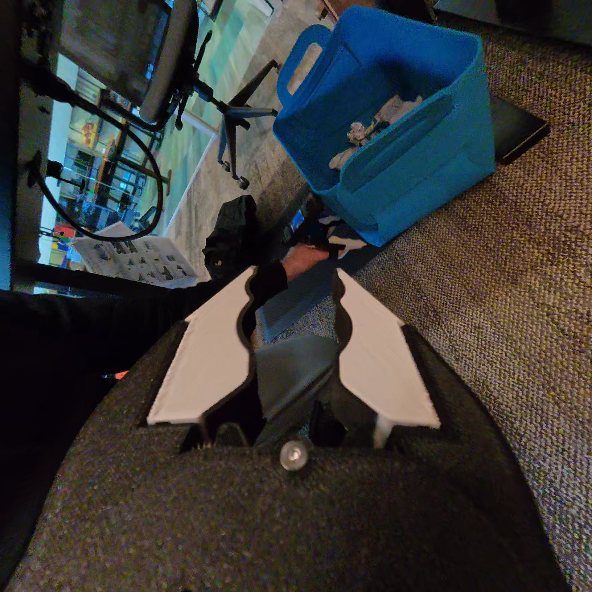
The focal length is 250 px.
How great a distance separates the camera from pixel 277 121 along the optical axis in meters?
0.692

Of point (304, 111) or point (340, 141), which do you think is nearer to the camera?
point (304, 111)

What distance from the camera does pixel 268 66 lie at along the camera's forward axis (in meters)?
1.351

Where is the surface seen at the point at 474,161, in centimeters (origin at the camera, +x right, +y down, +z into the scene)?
(34.0, -25.7, 47.5)

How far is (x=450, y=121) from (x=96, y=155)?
5116mm

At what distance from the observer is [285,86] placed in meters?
0.647

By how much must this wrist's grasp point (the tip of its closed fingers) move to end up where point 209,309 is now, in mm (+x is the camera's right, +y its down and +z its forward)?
(-35, 20, -53)

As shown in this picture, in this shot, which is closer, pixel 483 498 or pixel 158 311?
pixel 483 498

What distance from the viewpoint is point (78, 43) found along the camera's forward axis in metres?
1.186

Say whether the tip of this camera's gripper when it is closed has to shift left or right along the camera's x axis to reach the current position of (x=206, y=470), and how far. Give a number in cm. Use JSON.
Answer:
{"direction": "left", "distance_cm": 1.8}

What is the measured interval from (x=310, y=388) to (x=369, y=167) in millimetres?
432

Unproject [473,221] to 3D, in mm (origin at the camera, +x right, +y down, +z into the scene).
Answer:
(378, -159, 529)

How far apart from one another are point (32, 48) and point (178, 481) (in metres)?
0.382

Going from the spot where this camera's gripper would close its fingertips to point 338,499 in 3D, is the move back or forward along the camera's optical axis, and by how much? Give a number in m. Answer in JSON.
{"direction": "back", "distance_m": 0.107}

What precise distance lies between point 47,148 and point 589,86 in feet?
2.910

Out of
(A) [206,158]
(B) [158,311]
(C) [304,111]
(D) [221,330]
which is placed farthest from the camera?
(A) [206,158]

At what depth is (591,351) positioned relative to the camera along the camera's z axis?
0.372 metres

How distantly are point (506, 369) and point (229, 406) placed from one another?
54.9cm

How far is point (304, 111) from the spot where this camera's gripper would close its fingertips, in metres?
0.739

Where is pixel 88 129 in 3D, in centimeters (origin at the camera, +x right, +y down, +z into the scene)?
(-331.9, -265.0, 396.4)

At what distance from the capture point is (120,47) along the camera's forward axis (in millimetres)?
1219

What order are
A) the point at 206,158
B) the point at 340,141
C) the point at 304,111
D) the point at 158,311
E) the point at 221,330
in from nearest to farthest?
the point at 221,330 → the point at 158,311 → the point at 304,111 → the point at 340,141 → the point at 206,158

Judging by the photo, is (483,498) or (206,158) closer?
(483,498)

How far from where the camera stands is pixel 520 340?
1.422ft

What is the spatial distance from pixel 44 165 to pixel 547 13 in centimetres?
93.9

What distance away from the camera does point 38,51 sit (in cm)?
23.6

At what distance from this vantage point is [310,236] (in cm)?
55.5
